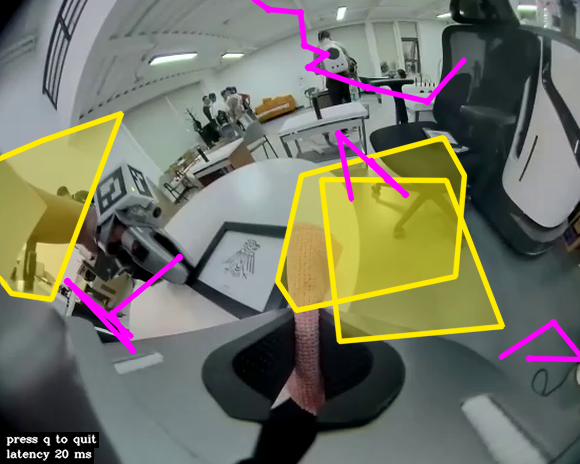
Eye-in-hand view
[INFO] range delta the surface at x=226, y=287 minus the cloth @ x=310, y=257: 8.8 cm.
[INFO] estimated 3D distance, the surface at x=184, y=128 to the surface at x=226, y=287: 561.0 cm.
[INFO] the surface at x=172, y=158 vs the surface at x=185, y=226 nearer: The surface at x=185, y=226.
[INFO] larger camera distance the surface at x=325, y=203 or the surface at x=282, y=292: The surface at x=325, y=203.
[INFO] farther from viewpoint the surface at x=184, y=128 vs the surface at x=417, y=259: The surface at x=184, y=128.
